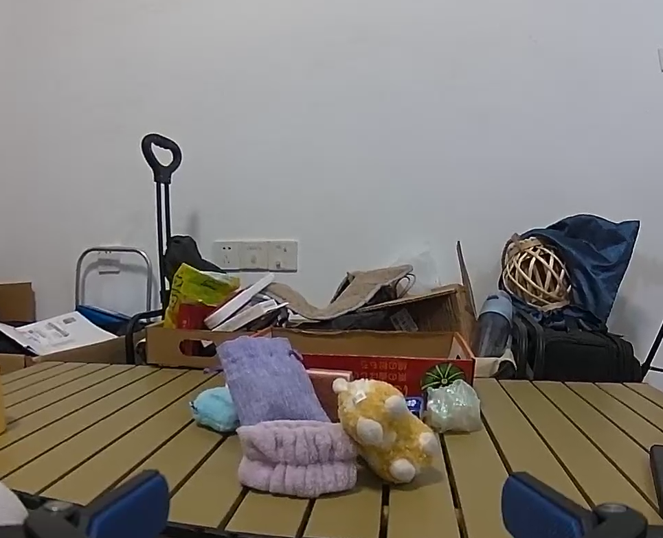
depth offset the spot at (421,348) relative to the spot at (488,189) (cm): -53
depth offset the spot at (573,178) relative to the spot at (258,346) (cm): 80
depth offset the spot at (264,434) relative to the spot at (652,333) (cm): -90
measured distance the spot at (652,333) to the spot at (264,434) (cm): 136
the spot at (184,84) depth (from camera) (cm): 153
